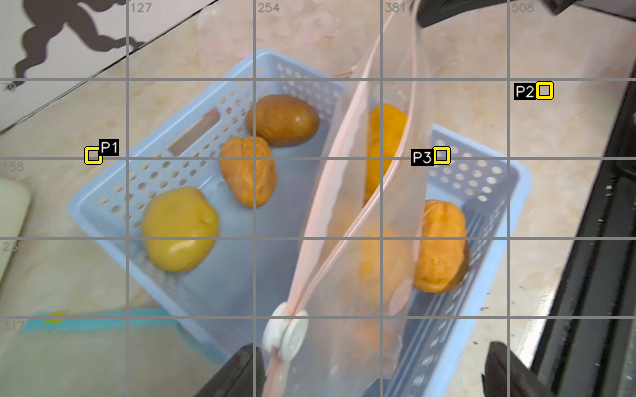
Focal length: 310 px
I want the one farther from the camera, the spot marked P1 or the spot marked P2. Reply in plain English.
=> Out of the spot marked P1 and the spot marked P2, the one further from the camera is the spot marked P1.
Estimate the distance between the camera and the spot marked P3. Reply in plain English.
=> The distance between the lens and the spot marked P3 is 302 mm.
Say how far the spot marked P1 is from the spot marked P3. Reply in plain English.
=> The distance from the spot marked P1 to the spot marked P3 is 448 mm.
